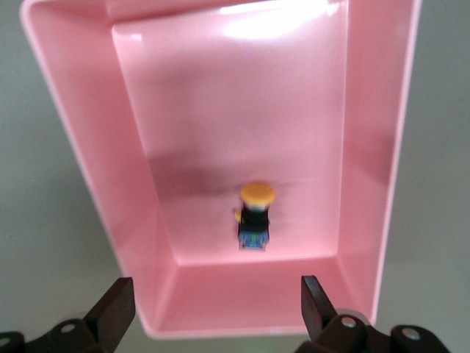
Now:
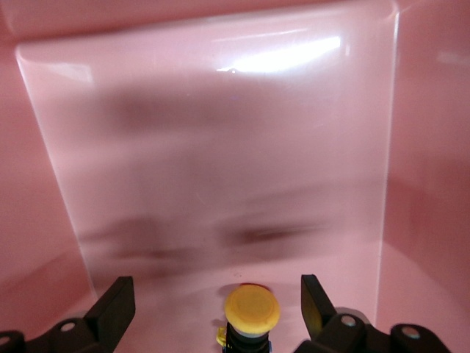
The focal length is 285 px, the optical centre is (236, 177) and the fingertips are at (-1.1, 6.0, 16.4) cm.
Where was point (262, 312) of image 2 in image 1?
[264, 194]
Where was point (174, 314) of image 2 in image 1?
[207, 205]
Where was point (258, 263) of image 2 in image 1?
[262, 167]
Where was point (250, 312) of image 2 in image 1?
[256, 194]
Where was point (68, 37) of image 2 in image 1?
[145, 20]
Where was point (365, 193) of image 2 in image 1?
[330, 117]
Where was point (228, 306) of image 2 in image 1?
[243, 192]
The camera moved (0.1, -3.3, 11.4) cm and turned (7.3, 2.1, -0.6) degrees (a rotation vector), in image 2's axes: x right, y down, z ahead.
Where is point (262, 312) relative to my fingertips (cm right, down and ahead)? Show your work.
Same point in image 1: (264, 194)
Lens distortion: small
Without the rotation = (264, 194) rotated by (-7.3, -2.1, 0.6) degrees = (253, 231)
Shift in y = 231 - 312 = -81 px
Pixels from centre = 231 - 177 = 54 px
Depth = (focal length * move down - pixels from centre * move ahead) / shift = (285 * (-3.3) - 54 * 11.4) / (-81) = (-940.5 - 615.6) / (-81) = -1556.1 / (-81) = 19.2 cm
Right of the camera = (x - centre x) * depth / focal length = (262 - 236) * 19.2 / 285 = 1.8 cm
Down from the camera = (y - centre y) * depth / focal length = (312 - 177) * 19.2 / 285 = 9.1 cm
Offset = (right, down, depth) - fingertips = (1.8, 9.1, 19.2) - (-1.1, 6.0, 16.4) = (2.9, 3.1, 2.8) cm
Would closing now pinch that exact spot? no
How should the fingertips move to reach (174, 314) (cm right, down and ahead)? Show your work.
Same point in image 1: (207, 205)
Lens distortion: small
Without the rotation = (207, 205) rotated by (-7.3, -2.1, 0.6) degrees = (195, 242)
Shift in y = 242 - 314 = -72 px
Pixels from centre = 242 - 177 = 65 px
Depth = (focal length * move down - pixels from centre * move ahead) / shift = (285 * (-3.3) - 65 * 11.4) / (-72) = (-940.5 - 741) / (-72) = -1681.5 / (-72) = 23.4 cm
Right of the camera = (x - centre x) * depth / focal length = (174 - 236) * 23.4 / 285 = -5.1 cm
Down from the camera = (y - centre y) * depth / focal length = (314 - 177) * 23.4 / 285 = 11.2 cm
Offset = (right, down, depth) - fingertips = (-5.1, 11.2, 23.4) - (-1.1, 6.0, 16.4) = (-4.0, 5.2, 7.0) cm
Would closing now pinch that exact spot? no
